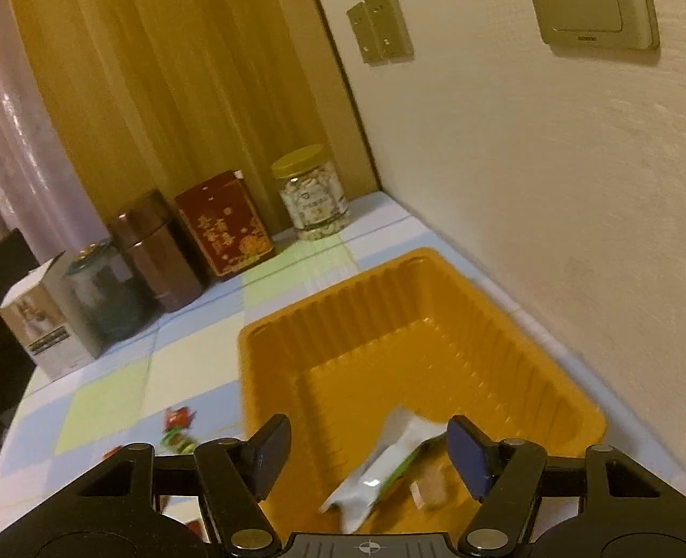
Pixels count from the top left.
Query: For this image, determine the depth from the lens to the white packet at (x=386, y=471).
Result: Roughly 10.0 inches
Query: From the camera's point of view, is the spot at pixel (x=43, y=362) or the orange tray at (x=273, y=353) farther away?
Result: The spot at pixel (x=43, y=362)
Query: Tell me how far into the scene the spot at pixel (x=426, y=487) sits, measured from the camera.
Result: Roughly 9.3 inches
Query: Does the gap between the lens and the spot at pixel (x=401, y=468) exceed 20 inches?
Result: Nope
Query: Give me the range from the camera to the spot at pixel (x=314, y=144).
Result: Roughly 27.2 inches
